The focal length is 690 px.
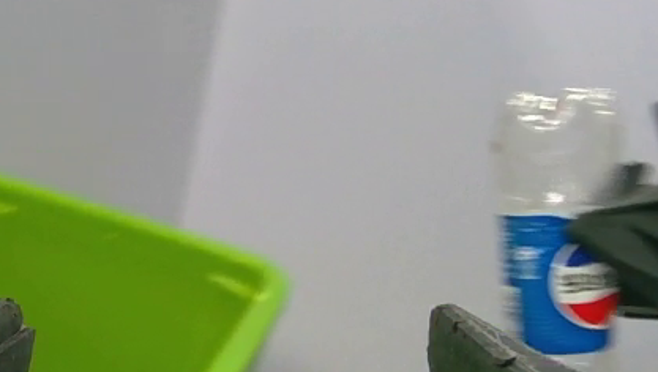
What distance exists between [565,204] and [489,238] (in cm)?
51.6

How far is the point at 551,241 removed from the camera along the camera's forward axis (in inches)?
14.71

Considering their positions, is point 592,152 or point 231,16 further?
point 231,16

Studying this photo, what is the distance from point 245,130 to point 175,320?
1.883 ft

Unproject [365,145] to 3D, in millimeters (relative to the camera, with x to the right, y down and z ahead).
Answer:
(47, -54, 960)

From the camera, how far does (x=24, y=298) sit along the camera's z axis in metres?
0.532

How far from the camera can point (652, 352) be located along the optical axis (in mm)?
798

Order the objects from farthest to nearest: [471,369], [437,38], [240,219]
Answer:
[240,219]
[437,38]
[471,369]

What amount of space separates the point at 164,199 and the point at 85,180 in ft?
0.598

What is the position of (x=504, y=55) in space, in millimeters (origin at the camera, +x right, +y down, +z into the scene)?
(206, -154, 860)

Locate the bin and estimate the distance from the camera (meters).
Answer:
(104,325), 0.529 meters

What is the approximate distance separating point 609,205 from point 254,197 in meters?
0.733

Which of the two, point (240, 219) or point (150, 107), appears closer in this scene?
point (150, 107)

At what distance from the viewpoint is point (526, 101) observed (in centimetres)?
39.8

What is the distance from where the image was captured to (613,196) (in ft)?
1.263

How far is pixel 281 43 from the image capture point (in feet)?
3.320

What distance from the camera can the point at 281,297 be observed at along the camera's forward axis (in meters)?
0.460

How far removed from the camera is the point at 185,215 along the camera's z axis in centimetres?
114.0
